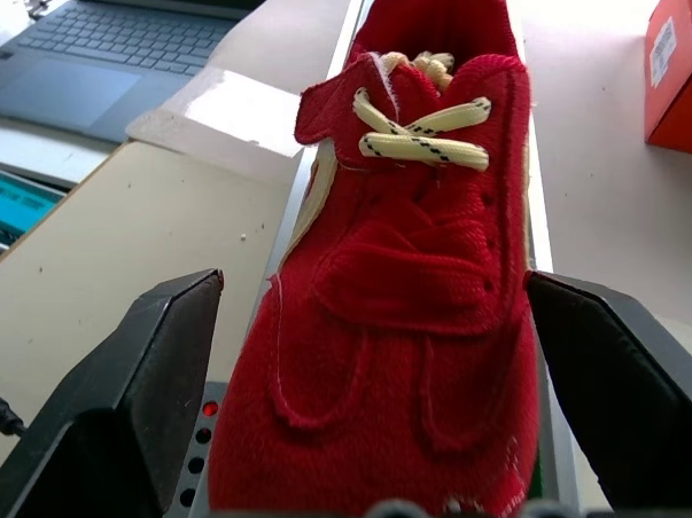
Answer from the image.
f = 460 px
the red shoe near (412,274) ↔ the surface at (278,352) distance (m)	0.03
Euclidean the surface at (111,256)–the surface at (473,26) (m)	0.20
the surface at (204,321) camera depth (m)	0.09
